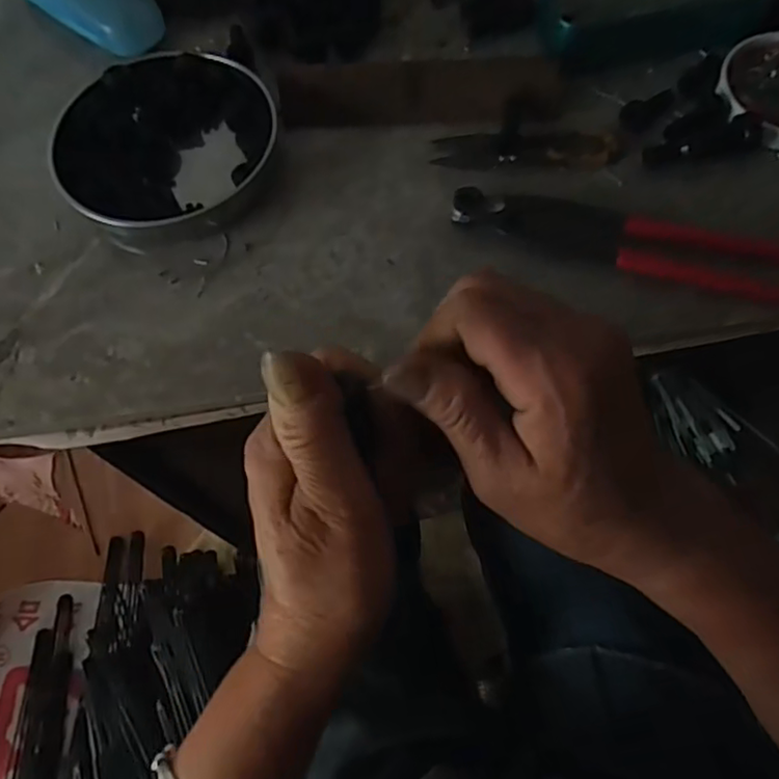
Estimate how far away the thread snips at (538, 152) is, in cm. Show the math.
Endpoints: (435, 149), (622, 149)
Real size ≈ 11.8 cm
Size in pixels = 622 − 435 = 187 px
Focal length ≈ 640 px
Depth = focal length × real size ÷ size in pixels = 640 × 11.8 ÷ 187 = 40.4 cm
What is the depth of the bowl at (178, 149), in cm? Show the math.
Endpoints: (48, 149), (275, 149)
Real size ≈ 14.7 cm
Size in pixels = 275 − 48 = 227 px
Depth = focal length × real size ÷ size in pixels = 640 × 14.7 ÷ 227 = 41.4 cm
